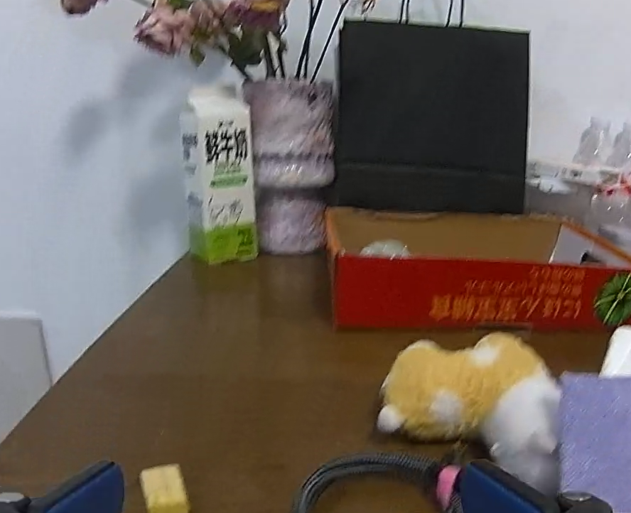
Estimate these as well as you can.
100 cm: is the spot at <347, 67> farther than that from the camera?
No.

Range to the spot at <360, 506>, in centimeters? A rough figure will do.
26 cm.

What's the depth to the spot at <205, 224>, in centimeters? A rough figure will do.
67 cm.

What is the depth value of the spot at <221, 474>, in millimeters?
282 mm.

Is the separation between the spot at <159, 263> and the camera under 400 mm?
No.

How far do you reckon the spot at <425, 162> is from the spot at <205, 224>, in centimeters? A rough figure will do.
30 cm.

